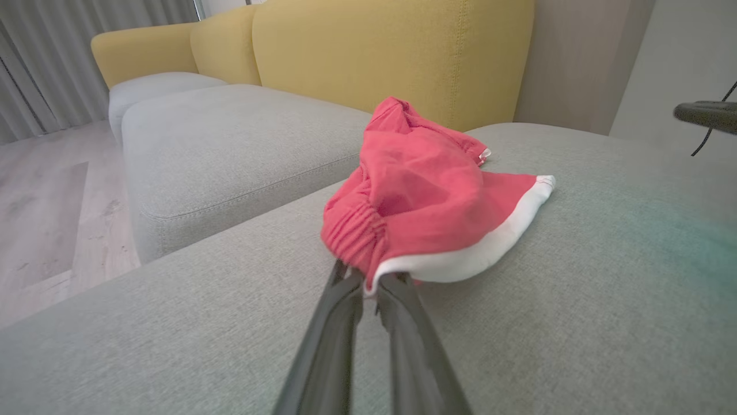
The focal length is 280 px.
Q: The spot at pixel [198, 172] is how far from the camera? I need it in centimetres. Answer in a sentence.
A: The distance between the lens and the spot at pixel [198, 172] is 44.2 cm.
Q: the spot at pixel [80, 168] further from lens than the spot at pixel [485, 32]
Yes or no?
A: Yes.
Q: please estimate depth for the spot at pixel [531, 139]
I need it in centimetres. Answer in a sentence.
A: In camera coordinates, the spot at pixel [531, 139] has a depth of 42.1 cm.
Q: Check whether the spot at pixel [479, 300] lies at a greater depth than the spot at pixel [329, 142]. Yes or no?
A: No.
